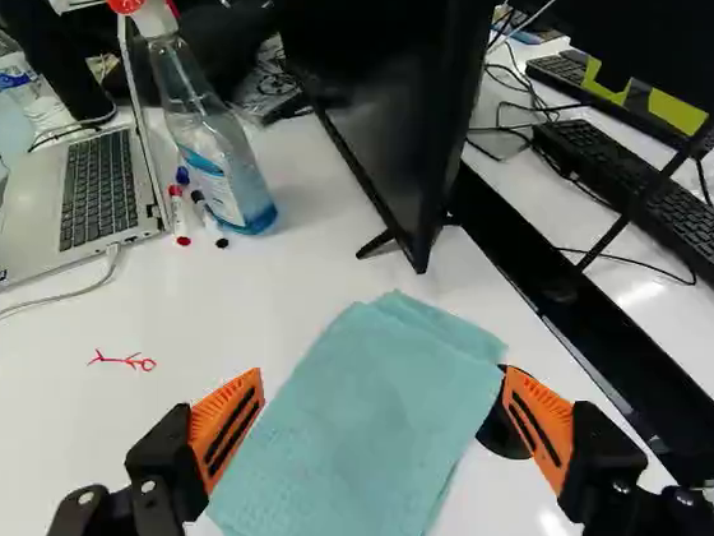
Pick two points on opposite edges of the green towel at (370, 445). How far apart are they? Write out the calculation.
True size ≈ 17.9 cm
Endpoints: (279, 389), (446, 492)
Size in pixels = √((446 − 279)² + (492 − 389)²) = 196 px
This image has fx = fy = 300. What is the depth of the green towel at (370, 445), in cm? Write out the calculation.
Depth = focal length × true size ÷ size in pixels = 300 × 17.9 ÷ 196 = 27.4 cm
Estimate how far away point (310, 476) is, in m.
0.259
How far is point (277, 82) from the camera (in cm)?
60.4
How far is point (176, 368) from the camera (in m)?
0.323
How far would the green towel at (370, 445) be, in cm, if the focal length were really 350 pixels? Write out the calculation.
Depth = focal length × true size ÷ size in pixels = 350 × 17.9 ÷ 196 = 32.0 cm
